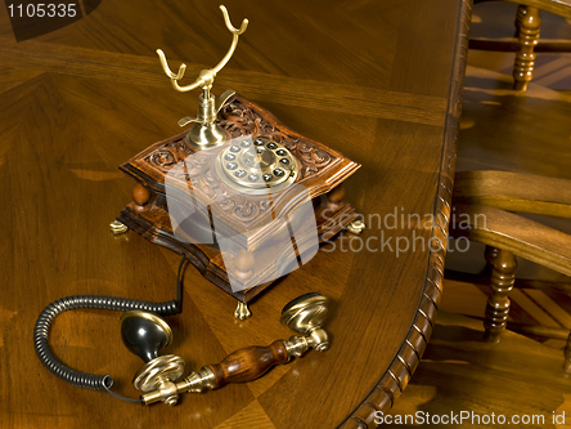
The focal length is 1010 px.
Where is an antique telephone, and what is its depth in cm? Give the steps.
Pixel: (238, 190)
Edge pixels: (163, 141), (318, 246)
Size in the image = sqrt((318 - 163)^2 + (246 - 141)^2) = 187 px
True size: about 20.4 cm
Distance = focal length * true size / size in the image = 1010 * 20.4 / 187 = 110.2 cm
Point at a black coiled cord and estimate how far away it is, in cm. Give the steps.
Pixel: (99, 304)
Edge pixels: (40, 361), (181, 284)
Size in the image = sqrt((181 - 40)^2 + (361 - 284)^2) = 161 px
True size: about 16.4 cm
Distance = focal length * true size / size in the image = 1010 * 16.4 / 161 = 102.9 cm
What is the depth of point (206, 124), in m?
1.13
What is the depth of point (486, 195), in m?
1.36
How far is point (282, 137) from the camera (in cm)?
116.8
